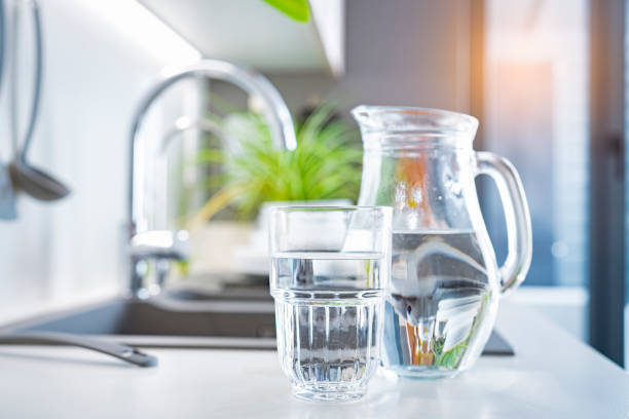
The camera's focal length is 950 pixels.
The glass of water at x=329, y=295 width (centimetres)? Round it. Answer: 8
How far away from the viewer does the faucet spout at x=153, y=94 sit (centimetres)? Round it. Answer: 112
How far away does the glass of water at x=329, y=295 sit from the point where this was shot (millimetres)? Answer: 634
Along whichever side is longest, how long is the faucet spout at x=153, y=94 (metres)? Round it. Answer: 0.28
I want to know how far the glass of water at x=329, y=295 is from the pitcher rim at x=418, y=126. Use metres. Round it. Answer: 0.16
